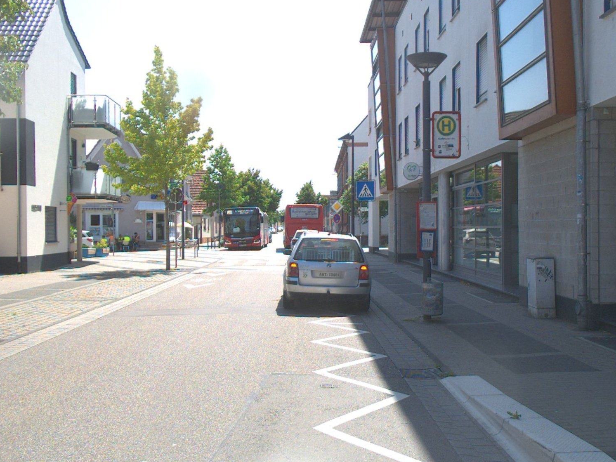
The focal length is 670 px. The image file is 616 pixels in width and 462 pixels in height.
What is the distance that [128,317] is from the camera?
39.4ft

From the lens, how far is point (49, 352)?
850 centimetres

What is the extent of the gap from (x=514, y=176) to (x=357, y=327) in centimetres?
715

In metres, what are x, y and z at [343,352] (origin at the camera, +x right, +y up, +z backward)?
(0.45, -1.46, -8.35)

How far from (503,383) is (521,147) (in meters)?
7.54

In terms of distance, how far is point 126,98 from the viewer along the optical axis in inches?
1004

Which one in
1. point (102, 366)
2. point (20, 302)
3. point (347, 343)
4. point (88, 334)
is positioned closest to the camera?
point (102, 366)

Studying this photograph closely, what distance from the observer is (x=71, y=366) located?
7.63 meters

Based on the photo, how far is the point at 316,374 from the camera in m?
7.25

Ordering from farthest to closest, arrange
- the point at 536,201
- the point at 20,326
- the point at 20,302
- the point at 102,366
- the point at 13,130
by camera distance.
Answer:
1. the point at 13,130
2. the point at 20,302
3. the point at 536,201
4. the point at 20,326
5. the point at 102,366

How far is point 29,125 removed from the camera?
80.3 feet

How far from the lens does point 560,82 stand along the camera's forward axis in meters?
10.0

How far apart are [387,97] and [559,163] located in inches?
765

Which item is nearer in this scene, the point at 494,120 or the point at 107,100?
the point at 494,120

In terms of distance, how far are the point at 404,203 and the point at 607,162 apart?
19931 mm

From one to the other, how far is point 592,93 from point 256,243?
37554 mm

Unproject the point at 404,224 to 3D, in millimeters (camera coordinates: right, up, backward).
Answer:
(4345, 293, -29777)

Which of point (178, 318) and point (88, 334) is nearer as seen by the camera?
point (88, 334)

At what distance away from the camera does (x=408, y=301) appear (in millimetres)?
14402

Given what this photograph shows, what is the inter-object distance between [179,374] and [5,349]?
11.1 feet

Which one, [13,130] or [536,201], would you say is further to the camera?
[13,130]

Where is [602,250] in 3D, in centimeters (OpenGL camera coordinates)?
(436, -28, -980)

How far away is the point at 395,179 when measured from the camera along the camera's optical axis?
98.0 ft
